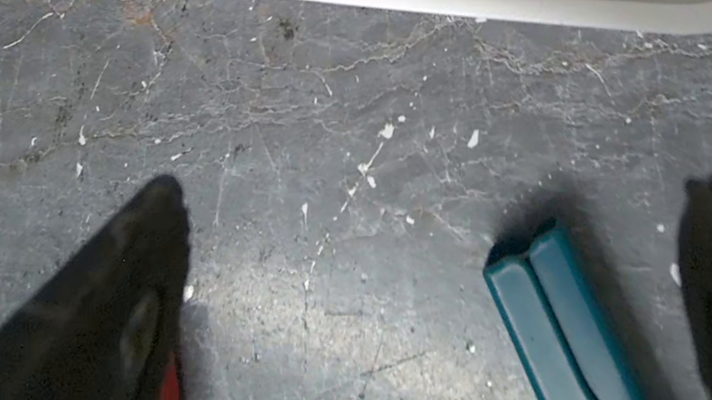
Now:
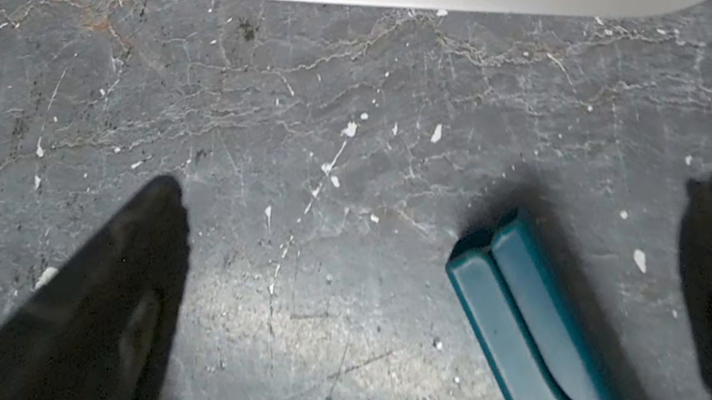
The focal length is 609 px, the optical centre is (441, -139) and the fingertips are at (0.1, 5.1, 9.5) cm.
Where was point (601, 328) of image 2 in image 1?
[635, 339]
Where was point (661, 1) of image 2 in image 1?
[707, 18]
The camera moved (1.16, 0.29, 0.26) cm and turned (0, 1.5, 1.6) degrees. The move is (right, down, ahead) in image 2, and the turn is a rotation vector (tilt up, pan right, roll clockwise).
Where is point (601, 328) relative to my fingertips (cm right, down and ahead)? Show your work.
Match in image 1: (635, 339)
Lens distortion: small
Without the rotation = (635, 339) rotated by (0, -1.5, -1.6) degrees = (631, 330)
Shift in x = 631 - 601 = 30 px
Pixels from centre = 631 - 441 = 190 px
Depth = (focal length * move right - pixels from centre * move ahead) / shift = (609 * 1.16 - 190 * 0.26) / 30 = (706.44 - 49.4) / 30 = 657.04 / 30 = 21.9 cm
Right of the camera: about 5.8 cm
Down from the camera: about 15.7 cm
Offset = (right, down, depth) - fingertips = (5.8, 15.7, 21.9) - (0.1, 5.1, 9.5) = (5.7, 10.6, 12.4) cm
If I closed now, would that point be between the fingertips? no
